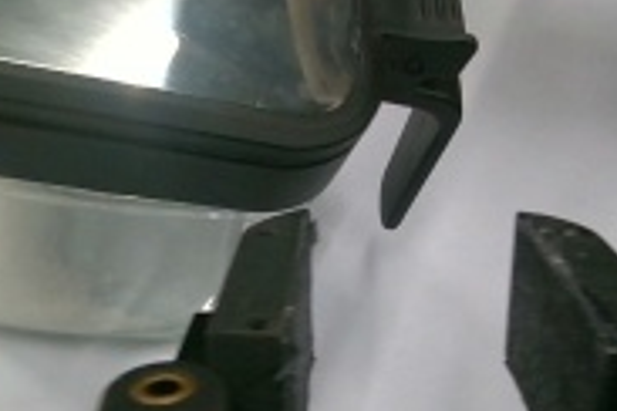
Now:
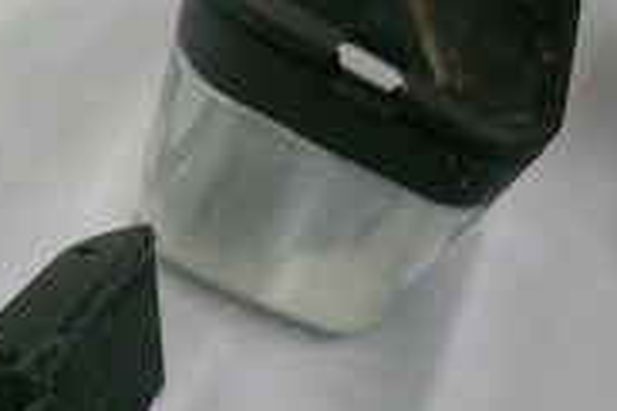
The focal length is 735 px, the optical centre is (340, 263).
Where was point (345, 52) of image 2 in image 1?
moved
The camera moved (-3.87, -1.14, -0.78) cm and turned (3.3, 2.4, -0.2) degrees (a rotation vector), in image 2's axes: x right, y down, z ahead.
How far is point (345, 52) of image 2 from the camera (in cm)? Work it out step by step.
Match in image 1: it moved, so can't triangulate
Depth by eye ≈ 12.9 cm
